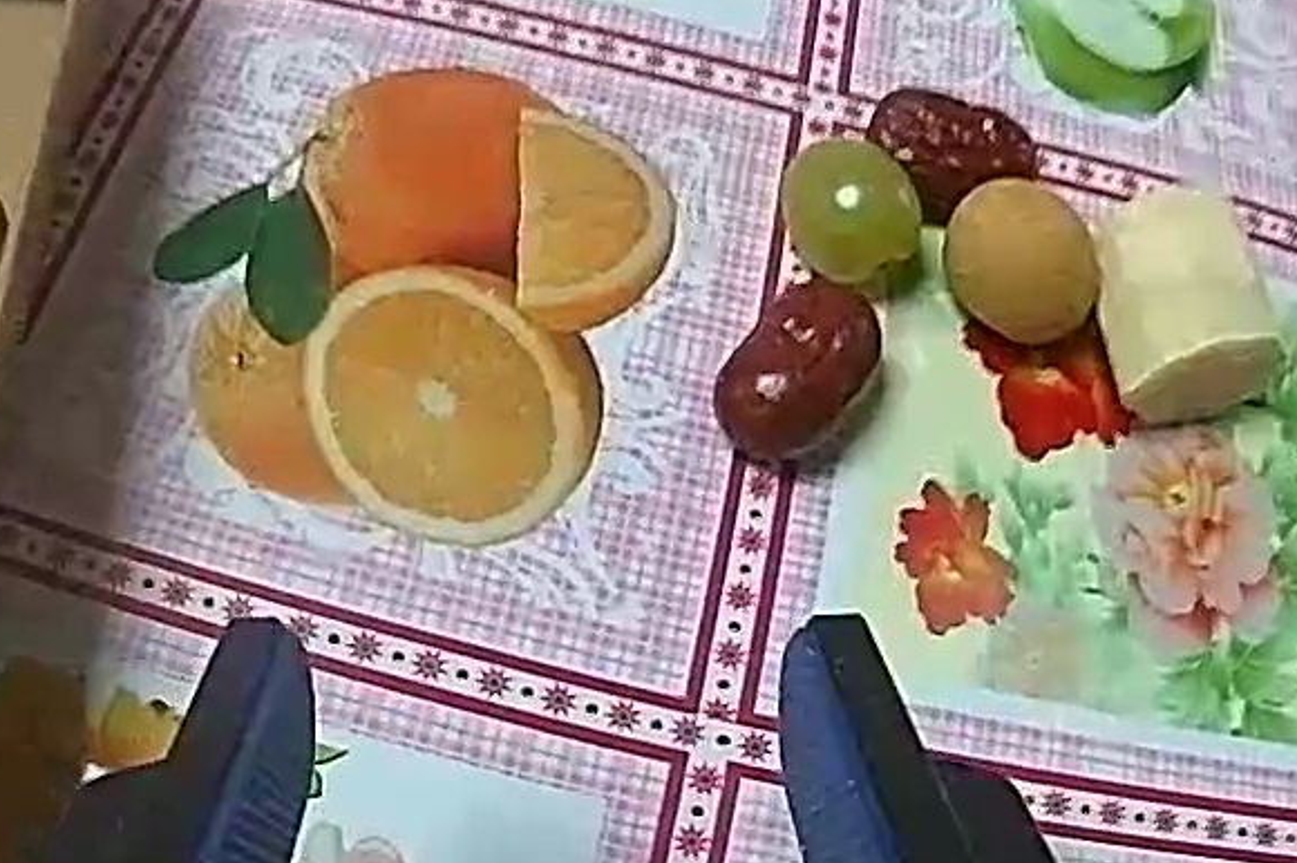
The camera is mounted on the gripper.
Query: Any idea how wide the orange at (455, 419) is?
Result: 4.8 cm.
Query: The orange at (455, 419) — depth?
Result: 21.3 cm.
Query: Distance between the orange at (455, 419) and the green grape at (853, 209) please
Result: 7.3 cm.
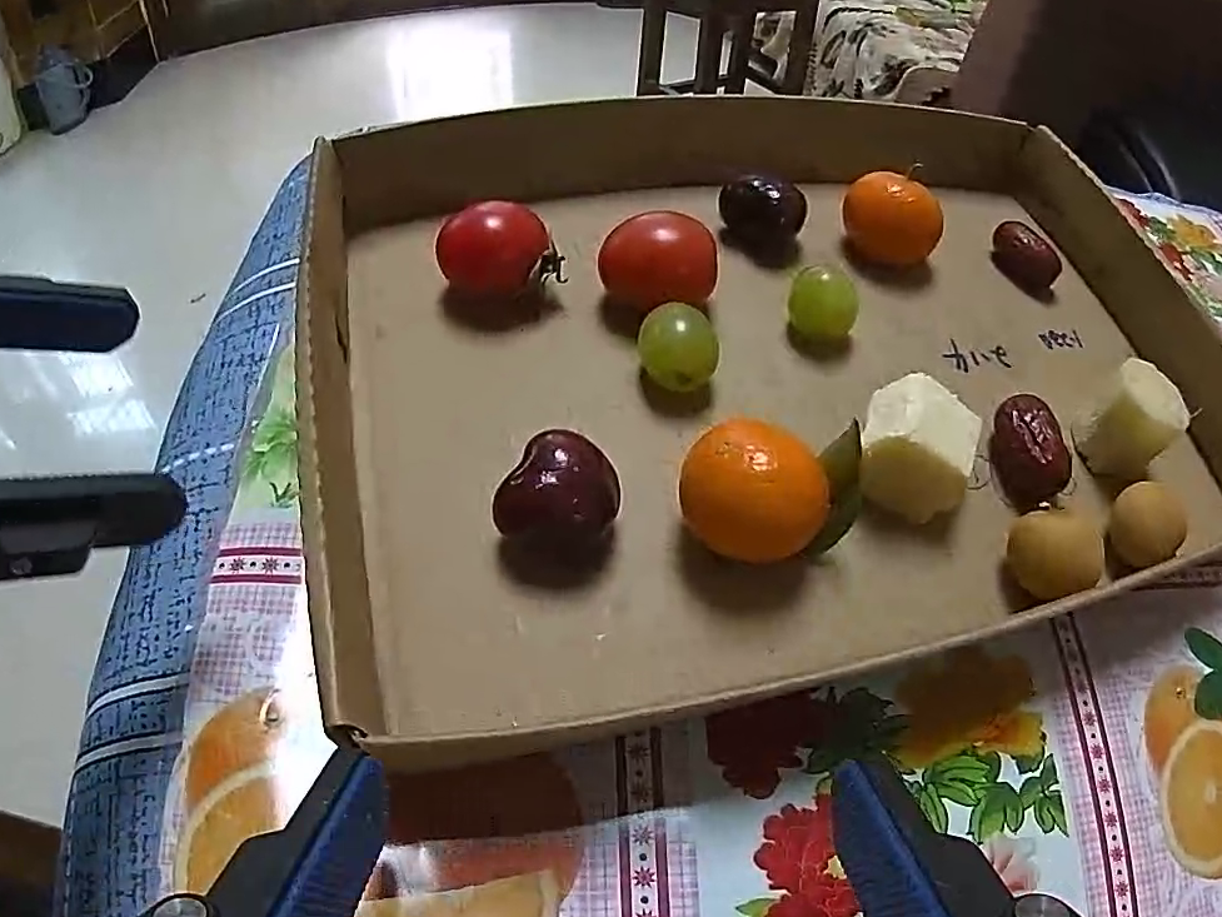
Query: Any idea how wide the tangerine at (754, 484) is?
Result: 3.4 cm.
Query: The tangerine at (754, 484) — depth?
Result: 16.4 cm.
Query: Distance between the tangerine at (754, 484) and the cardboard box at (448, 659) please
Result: 7.8 cm.
